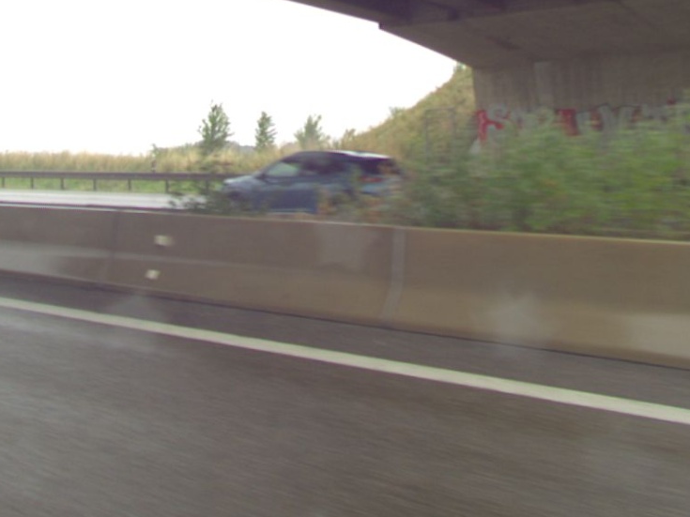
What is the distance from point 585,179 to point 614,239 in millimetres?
1011

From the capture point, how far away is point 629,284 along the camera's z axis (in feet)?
22.9

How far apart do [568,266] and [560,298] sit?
27cm

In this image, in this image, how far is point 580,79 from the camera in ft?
99.3

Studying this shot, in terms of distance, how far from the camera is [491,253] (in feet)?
24.7

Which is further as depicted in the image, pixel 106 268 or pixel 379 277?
pixel 106 268

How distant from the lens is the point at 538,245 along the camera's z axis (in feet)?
24.0

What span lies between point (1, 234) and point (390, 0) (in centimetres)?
1750

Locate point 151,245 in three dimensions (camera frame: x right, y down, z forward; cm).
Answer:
(-199, -12, 949)

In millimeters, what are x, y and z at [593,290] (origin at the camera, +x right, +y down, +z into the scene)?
(1746, 198, 7082)

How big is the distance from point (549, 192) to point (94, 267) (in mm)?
4777

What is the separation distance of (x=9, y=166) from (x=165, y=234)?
3777cm

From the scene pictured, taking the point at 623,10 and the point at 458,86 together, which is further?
the point at 458,86

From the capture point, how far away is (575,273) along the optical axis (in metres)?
7.18

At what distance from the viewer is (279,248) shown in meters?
8.63

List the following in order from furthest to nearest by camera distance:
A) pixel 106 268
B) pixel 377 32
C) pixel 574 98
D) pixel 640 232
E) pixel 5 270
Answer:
pixel 574 98, pixel 377 32, pixel 5 270, pixel 106 268, pixel 640 232

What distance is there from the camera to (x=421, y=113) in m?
39.5

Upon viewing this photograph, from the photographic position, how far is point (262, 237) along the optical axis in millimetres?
8732

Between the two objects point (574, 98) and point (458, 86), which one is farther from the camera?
point (458, 86)

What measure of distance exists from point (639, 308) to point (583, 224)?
124 cm

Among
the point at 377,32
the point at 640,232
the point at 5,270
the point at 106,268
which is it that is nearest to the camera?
the point at 640,232

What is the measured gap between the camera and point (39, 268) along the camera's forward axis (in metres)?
10.3

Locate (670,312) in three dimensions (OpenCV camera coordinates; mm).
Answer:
(2171, 331, 6806)
